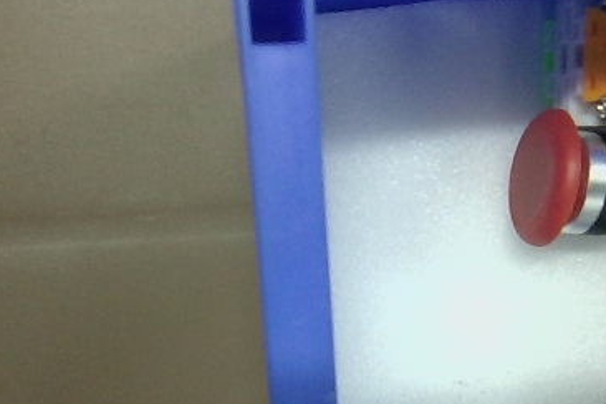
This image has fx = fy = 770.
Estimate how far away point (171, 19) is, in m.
0.225
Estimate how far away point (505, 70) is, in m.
0.233
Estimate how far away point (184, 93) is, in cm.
22.8
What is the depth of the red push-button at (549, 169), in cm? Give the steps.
Physical span ≈ 3.9 cm
Endpoints: (537, 246), (560, 110)
Span in the image = √((560 - 537)² + (246 - 110)²) = 138 px
Depth = focal length × physical span / span in the image = 770 × 3.9 / 138 = 21.8 cm
